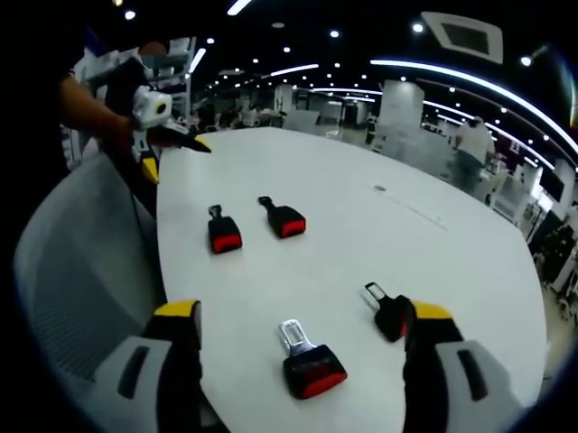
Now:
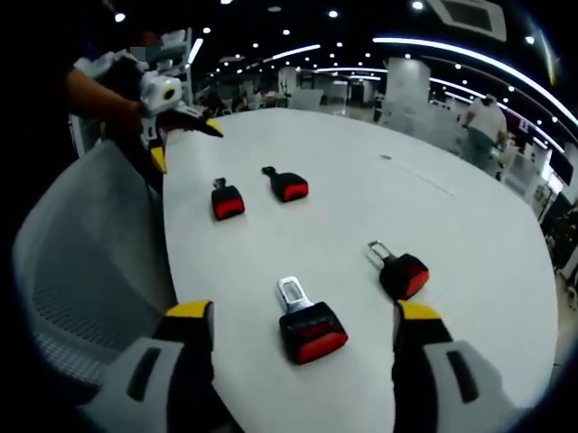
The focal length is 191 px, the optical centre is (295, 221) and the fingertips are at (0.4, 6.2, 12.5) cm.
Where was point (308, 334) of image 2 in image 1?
[312, 374]
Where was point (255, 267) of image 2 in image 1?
[255, 307]
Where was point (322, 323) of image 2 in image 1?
[325, 364]
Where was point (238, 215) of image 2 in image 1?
[236, 249]
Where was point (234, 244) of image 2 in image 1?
[232, 280]
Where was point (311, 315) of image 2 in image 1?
[313, 357]
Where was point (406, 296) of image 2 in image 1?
[400, 336]
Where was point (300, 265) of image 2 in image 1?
[298, 305]
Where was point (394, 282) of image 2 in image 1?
[388, 323]
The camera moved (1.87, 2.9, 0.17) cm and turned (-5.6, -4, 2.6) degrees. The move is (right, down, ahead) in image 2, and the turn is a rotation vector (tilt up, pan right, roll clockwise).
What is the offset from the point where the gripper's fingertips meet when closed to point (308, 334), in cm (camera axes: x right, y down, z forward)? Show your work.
Match in image 1: (312, 374)
Lens distortion: too large to triangulate
Depth by eye ≈ 13.2 cm
Right of the camera ≈ 1.0 cm
Down from the camera ≈ 9.0 cm
Offset = (right, down, depth) − fingertips = (1.0, 9.0, 13.2) − (0.4, 6.2, 12.5) = (0.6, 2.8, 0.7) cm
Between the fingers? no
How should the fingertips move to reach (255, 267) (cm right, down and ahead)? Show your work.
Match in image 1: (255, 307)
Lens distortion: too large to triangulate
Depth by eye ≈ 21.6 cm
Right of the camera ≈ -4.7 cm
Down from the camera ≈ 5.4 cm
Offset = (right, down, depth) − fingertips = (-4.7, 5.4, 21.6) − (0.4, 6.2, 12.5) = (-5.1, -0.8, 9.1) cm
Between the fingers? no
